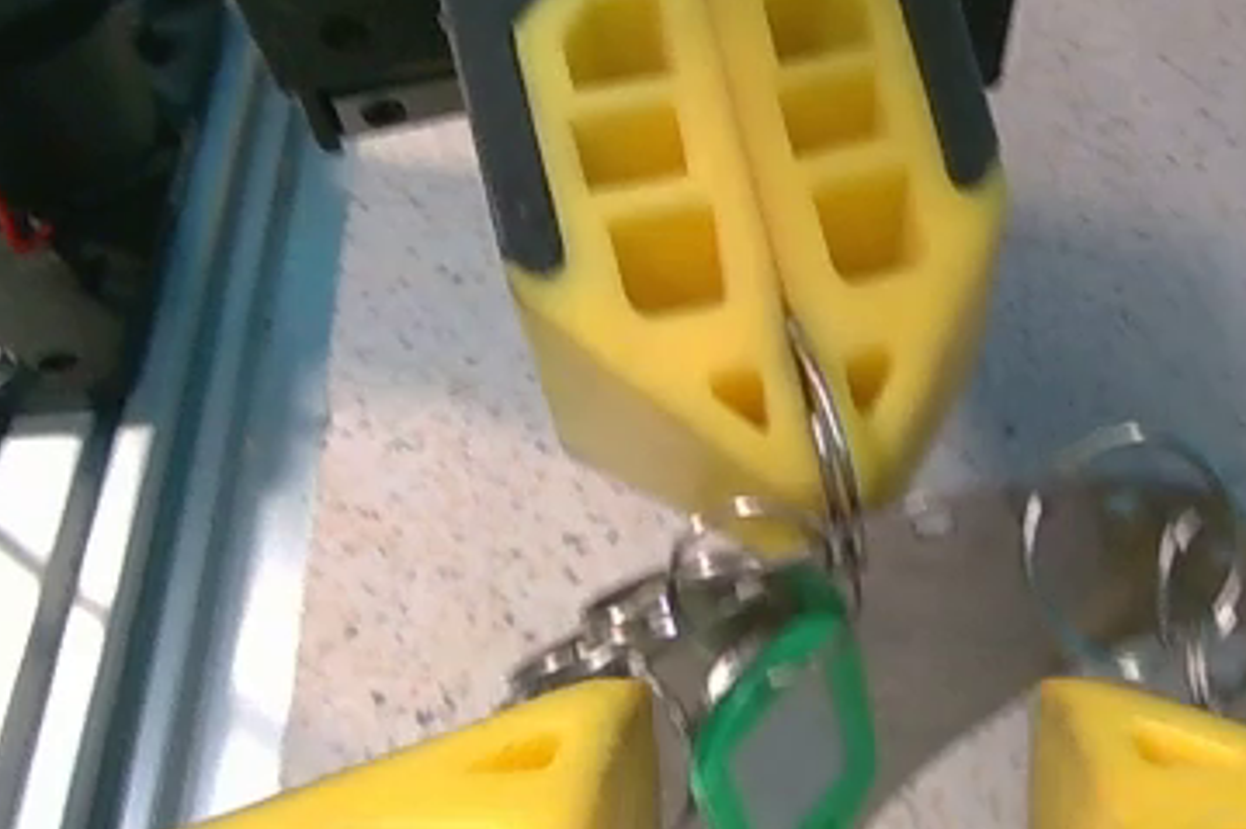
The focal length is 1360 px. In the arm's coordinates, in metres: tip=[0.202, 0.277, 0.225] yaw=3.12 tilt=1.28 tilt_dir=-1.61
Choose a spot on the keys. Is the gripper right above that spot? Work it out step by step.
Keys: pixel (772, 737)
Where the gripper would land: below the picture
Gap right in the picture ≈ -0.004 m
Gap up in the picture ≈ 0.015 m
Picture right, in the arm's axes = (cos(yaw), sin(yaw)) = (cos(3.12), sin(3.12)) = (-1.000, 0.022)
Picture up, in the arm's axes = (-sin(yaw), cos(yaw)) = (-0.022, -1.000)
Move = gap right × picture right + gap up × picture up = -0.004 × (-1.000, 0.022) + 0.015 × (-0.022, -1.000) = (0.004, -0.015) m
New position = tip + move = (0.202, 0.277) + (0.004, -0.015) = (0.206, 0.262) m
Distance to move = √(0.004² + (-0.015)²) = 0.016 m
Lined up (within 0.02 m)? 0.016 < 0.02, so yes
